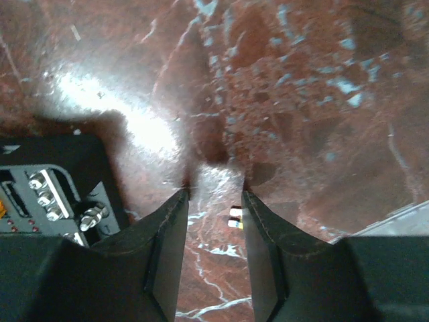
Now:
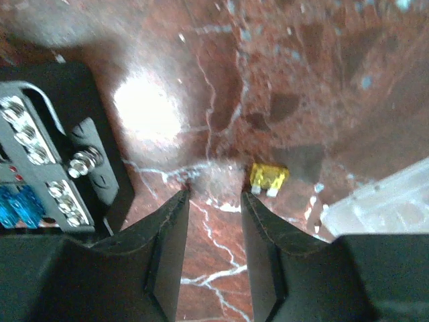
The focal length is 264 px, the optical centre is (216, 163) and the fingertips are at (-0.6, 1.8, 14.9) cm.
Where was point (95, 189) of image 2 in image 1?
[101, 237]
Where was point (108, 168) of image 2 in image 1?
[113, 219]
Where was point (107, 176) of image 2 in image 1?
[111, 226]
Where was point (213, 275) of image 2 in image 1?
[204, 309]
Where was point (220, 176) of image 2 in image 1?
[210, 225]
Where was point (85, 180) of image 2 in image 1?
[92, 229]
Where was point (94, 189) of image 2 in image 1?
[100, 237]
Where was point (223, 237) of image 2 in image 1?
[213, 275]
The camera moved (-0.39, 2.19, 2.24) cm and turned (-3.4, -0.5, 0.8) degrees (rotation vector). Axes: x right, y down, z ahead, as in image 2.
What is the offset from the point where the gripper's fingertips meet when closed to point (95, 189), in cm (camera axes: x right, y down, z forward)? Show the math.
In image 1: (101, 237)
Lens distortion: small
Without the rotation = (101, 237) rotated by (3.4, 0.5, -0.8) degrees = (106, 222)
Shift in y = 222 - 189 = 33 px
Pixels from centre = 222 - 163 = 59 px
Depth = (focal length * move down - pixels from centre * move ahead) / shift = (264 * 2.19 - 59 * 2.24) / 33 = (578.16 - 132.16) / 33 = 446 / 33 = 13.5 cm
Right of the camera = (x - centre x) * depth / focal length = (95 - 216) * 13.5 / 264 = -6.2 cm
Down from the camera = (y - centre y) * depth / focal length = (189 - 163) * 13.5 / 264 = 1.3 cm
From the fingertips = (right, down, depth) - fingertips = (-6.2, 1.3, 13.5) - (-0.6, 1.8, 14.9) = (-5.6, -0.5, -1.4) cm
Between the fingers? no
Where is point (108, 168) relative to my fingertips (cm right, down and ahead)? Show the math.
In image 1: (113, 219)
Lens distortion: small
Without the rotation = (113, 219) rotated by (3.4, 0.5, -0.8) degrees = (117, 204)
Shift in y = 204 - 168 = 36 px
Pixels from centre = 204 - 163 = 41 px
Depth = (focal length * move down - pixels from centre * move ahead) / shift = (264 * 2.19 - 41 * 2.24) / 36 = (578.16 - 91.84) / 36 = 486.32 / 36 = 13.5 cm
Right of the camera = (x - centre x) * depth / focal length = (108 - 216) * 13.5 / 264 = -5.5 cm
Down from the camera = (y - centre y) * depth / focal length = (168 - 163) * 13.5 / 264 = 0.3 cm
From the fingertips = (right, down, depth) - fingertips = (-5.5, 0.3, 13.5) - (-0.6, 1.8, 14.9) = (-4.9, -1.5, -1.4) cm
Between the fingers? no
